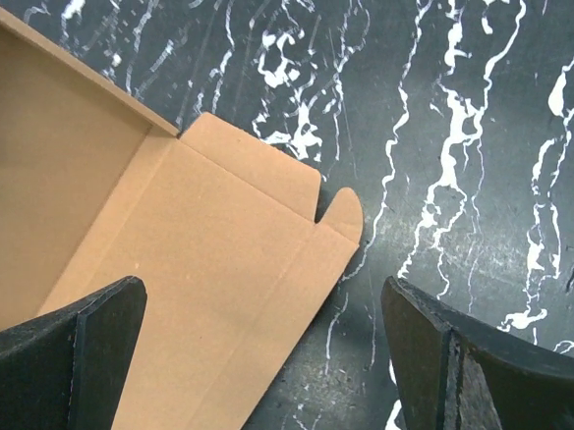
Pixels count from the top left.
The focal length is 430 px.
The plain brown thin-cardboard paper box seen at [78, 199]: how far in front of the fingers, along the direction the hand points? 13.1 centimeters
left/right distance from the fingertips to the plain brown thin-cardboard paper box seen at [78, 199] 13.5 centimeters to the left
